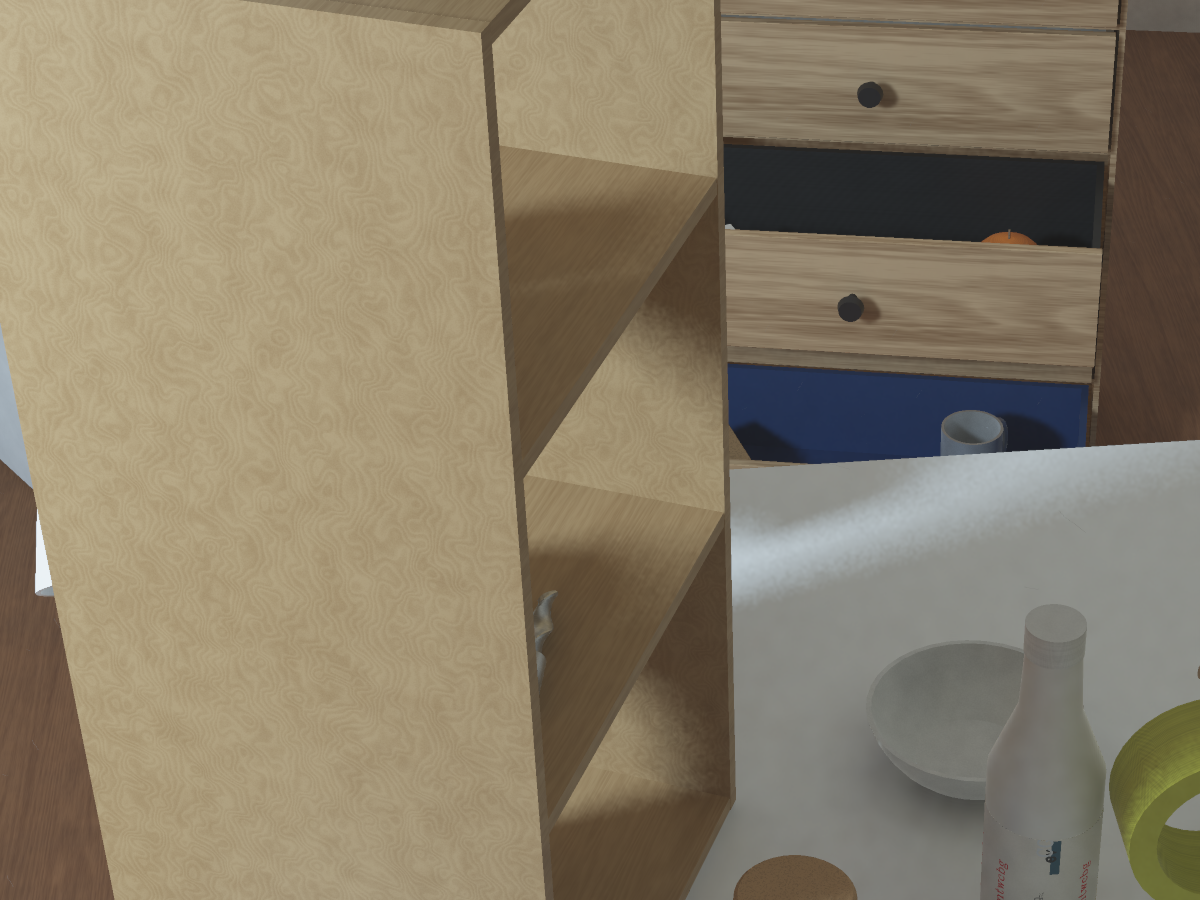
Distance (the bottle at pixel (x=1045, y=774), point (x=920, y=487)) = 48 cm
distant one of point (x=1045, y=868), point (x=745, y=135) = point (x=745, y=135)
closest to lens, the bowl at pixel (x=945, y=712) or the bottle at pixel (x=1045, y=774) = the bottle
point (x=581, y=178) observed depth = 135 cm
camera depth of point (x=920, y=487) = 183 cm
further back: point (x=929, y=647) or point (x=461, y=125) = point (x=929, y=647)
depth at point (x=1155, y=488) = 182 cm
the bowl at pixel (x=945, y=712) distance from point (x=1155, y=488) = 28 cm
